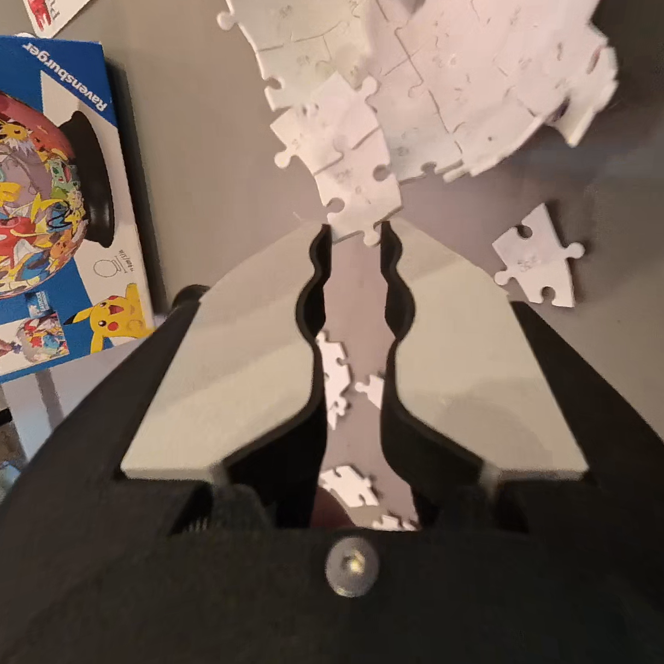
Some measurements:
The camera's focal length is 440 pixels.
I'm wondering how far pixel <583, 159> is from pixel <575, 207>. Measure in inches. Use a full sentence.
The segment joining pixel <575, 207> and pixel <583, 159> has a length of 0.7 inches.

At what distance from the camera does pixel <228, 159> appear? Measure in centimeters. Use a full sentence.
Pixel <228, 159> is at a depth of 23.7 centimeters.

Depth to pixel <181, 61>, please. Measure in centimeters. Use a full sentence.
Relative to the camera, pixel <181, 61> sits at a depth of 22.6 centimeters.

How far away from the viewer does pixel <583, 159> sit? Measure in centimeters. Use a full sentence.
Pixel <583, 159> is at a depth of 14.0 centimeters.

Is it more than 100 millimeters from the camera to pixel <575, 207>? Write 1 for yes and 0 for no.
1

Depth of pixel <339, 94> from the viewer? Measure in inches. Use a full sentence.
The camera is separated from pixel <339, 94> by 5.3 inches.

